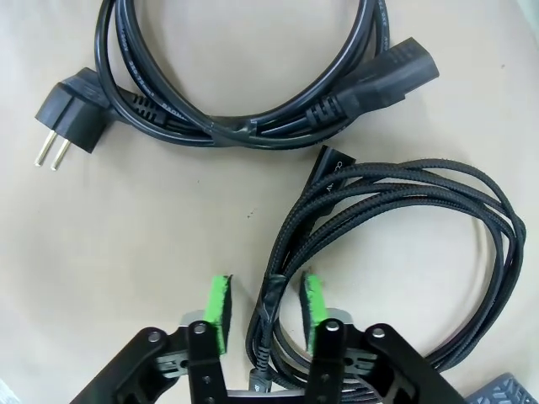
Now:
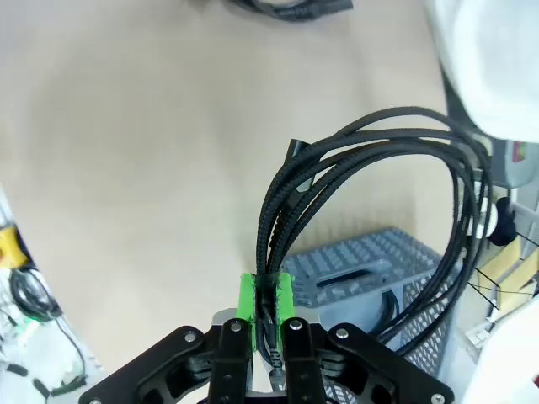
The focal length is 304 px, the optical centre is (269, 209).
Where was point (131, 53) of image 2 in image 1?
[60, 268]
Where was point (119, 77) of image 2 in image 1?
[62, 302]
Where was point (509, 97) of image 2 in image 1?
out of view
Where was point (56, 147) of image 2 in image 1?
[43, 373]
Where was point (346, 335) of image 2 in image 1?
on the gripper
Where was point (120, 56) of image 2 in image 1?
[49, 273]
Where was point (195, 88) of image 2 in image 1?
[173, 312]
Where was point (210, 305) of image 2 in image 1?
out of view
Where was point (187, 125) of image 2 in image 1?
hidden
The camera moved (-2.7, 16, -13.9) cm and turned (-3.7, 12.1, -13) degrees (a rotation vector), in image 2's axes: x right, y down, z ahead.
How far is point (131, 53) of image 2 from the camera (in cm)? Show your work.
Same point in image 1: (60, 268)
Lens distortion: too large to triangulate
Depth by eye ≈ 27.2 cm
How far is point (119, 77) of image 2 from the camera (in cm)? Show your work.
Same point in image 1: (62, 302)
Lens distortion: too large to triangulate
Depth by eye ≈ 27.9 cm
